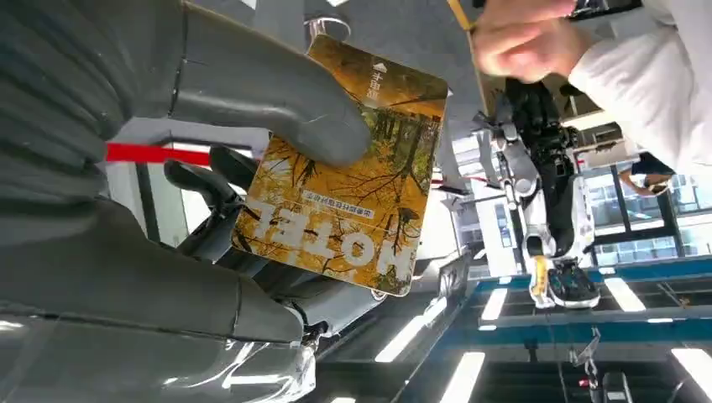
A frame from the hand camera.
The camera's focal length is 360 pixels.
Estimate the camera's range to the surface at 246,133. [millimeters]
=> 3498
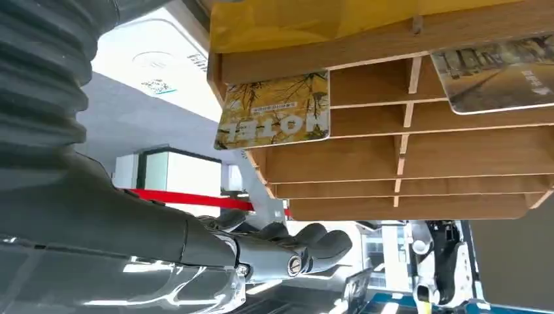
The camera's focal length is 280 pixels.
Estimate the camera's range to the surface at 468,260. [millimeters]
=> 1846
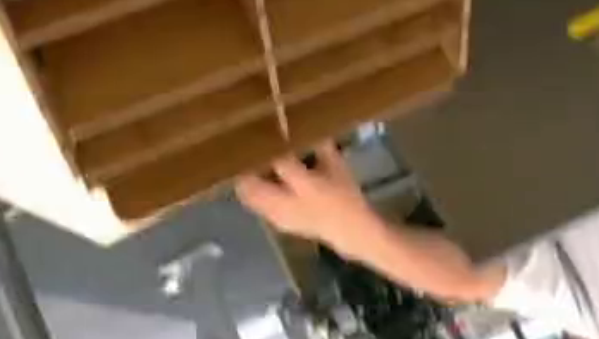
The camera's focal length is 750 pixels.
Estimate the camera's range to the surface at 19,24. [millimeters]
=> 290
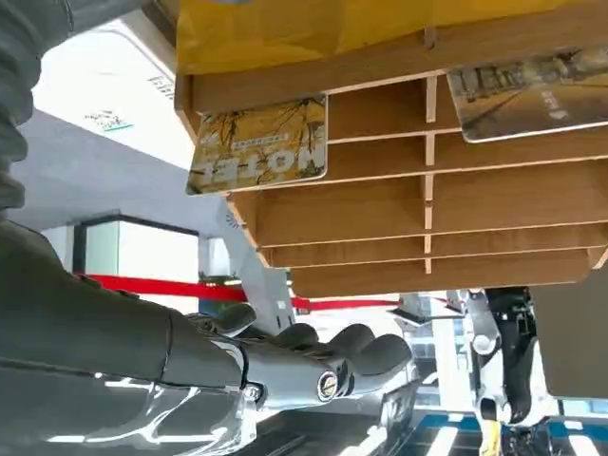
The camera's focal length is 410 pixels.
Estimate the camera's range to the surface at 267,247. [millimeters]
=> 269
